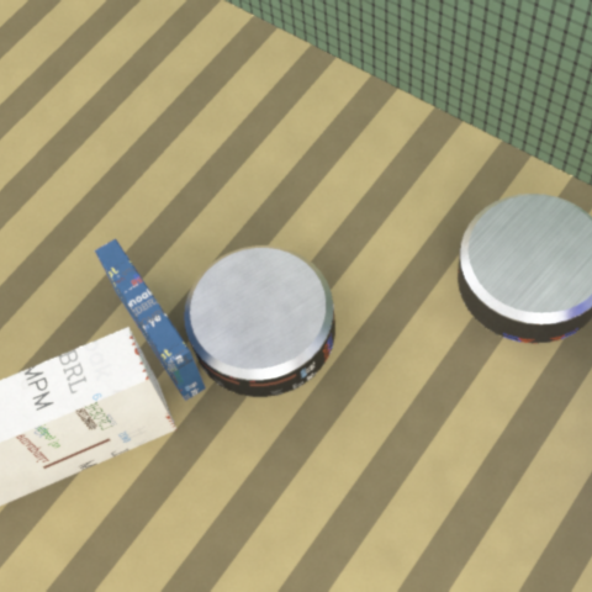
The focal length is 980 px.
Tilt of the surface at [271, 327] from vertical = 90 deg
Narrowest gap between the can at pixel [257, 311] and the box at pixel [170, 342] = 0.4 cm
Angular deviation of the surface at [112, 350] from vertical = 90 deg
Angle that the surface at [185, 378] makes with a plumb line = 0 deg
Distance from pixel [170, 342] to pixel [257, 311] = 5.5 cm
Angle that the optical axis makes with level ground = 62 deg
